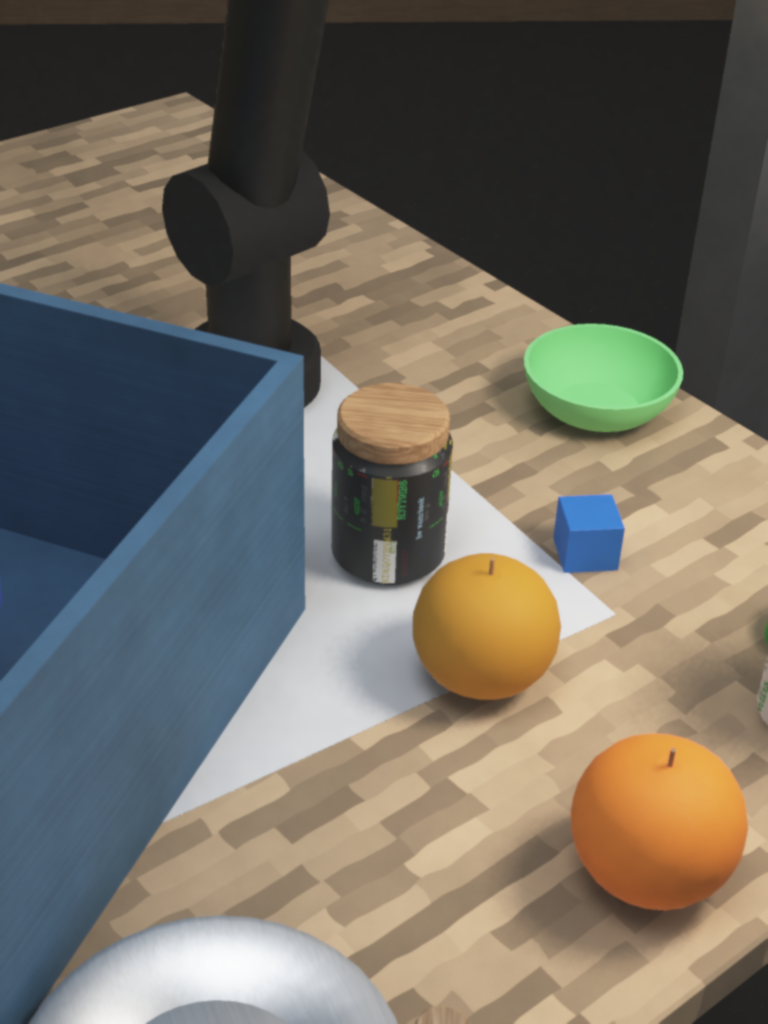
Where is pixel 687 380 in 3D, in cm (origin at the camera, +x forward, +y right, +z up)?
(160.2, 32.6, 14.1)

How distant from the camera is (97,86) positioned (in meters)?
3.197

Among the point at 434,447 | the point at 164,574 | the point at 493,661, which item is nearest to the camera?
the point at 164,574

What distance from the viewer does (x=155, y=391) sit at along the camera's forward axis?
0.785 metres

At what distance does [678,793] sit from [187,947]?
0.226 metres

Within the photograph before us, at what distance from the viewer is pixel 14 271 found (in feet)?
3.773

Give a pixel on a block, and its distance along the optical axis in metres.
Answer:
(588, 533), 0.865 metres

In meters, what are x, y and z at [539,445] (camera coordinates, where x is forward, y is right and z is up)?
(0.986, 0.103, 0.044)

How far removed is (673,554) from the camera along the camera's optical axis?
900mm

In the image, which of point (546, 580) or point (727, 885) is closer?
point (727, 885)

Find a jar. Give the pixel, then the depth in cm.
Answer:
[390, 483], 81.7 cm

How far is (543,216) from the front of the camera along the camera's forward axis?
9.097ft

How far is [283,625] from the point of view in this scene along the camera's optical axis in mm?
822

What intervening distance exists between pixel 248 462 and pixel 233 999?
0.802ft

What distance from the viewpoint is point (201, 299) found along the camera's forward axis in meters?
1.124

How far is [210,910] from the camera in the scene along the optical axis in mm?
687

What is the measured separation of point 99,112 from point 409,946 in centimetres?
269.2

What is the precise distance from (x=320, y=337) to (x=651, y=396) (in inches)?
9.59
